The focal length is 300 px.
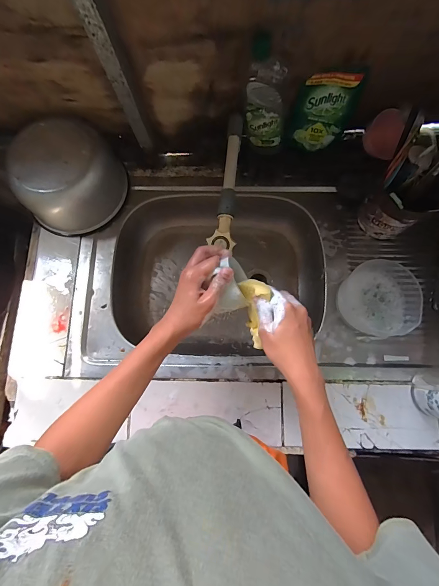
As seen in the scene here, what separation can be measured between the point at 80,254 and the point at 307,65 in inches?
22.86

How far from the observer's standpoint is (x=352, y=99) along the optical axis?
1.905 feet

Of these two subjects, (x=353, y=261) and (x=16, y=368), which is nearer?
(x=16, y=368)

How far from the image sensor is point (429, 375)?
596mm

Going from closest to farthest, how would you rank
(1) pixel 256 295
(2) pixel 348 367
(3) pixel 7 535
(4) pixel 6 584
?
(4) pixel 6 584, (3) pixel 7 535, (1) pixel 256 295, (2) pixel 348 367

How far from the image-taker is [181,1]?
41.5 cm

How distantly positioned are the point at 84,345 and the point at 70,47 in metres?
0.53

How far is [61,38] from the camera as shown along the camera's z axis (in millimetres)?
482

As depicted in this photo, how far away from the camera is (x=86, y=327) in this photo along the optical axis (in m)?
0.64

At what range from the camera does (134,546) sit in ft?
0.55

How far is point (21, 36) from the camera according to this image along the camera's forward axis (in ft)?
1.55

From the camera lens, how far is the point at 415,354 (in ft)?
2.10

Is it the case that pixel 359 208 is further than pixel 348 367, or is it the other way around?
pixel 359 208

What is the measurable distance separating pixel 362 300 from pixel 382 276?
2.71 inches

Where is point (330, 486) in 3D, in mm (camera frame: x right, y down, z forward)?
(123, 214, 331)

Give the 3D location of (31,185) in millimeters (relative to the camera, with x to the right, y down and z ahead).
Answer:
(-356, -202, 565)

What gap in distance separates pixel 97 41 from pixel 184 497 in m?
0.58

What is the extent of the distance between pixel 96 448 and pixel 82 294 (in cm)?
38.5

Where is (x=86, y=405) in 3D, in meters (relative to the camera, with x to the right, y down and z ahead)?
(-0.157, 0.133, 0.353)

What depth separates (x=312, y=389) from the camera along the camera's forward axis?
36.9 cm

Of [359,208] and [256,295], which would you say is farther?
[359,208]

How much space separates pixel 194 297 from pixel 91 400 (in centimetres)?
17.8

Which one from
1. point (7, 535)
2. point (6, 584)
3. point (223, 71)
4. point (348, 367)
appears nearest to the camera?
point (6, 584)
